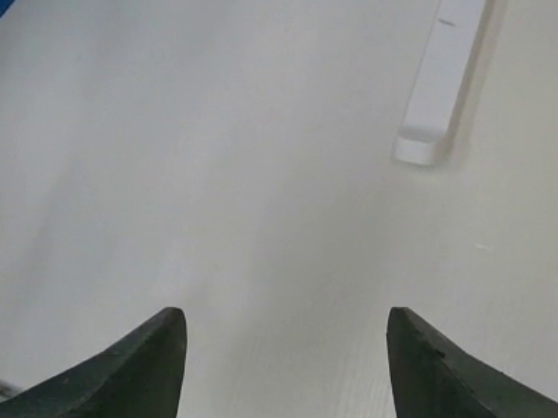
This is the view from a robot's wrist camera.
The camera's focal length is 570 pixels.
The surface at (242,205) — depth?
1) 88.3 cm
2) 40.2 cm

2)

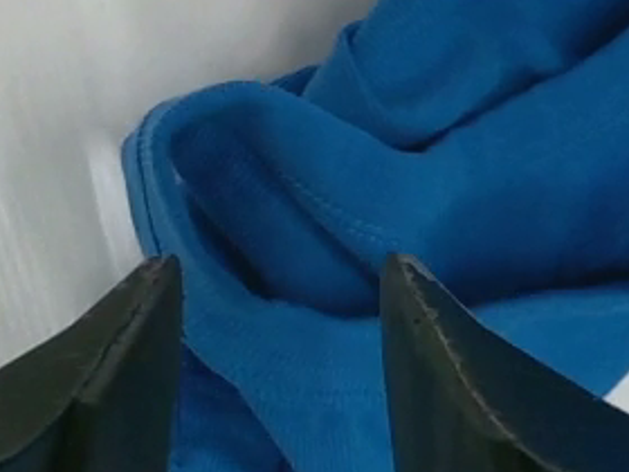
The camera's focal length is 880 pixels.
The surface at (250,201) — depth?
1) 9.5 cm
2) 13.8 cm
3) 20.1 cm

3)

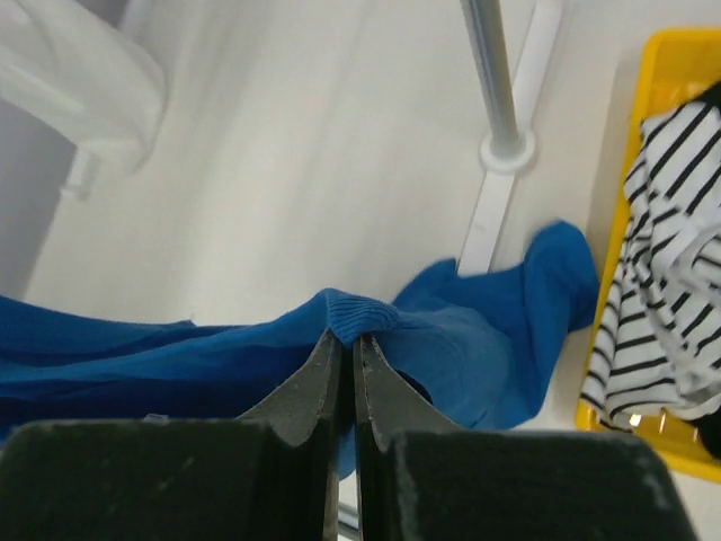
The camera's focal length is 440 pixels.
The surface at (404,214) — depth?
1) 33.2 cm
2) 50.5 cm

2)

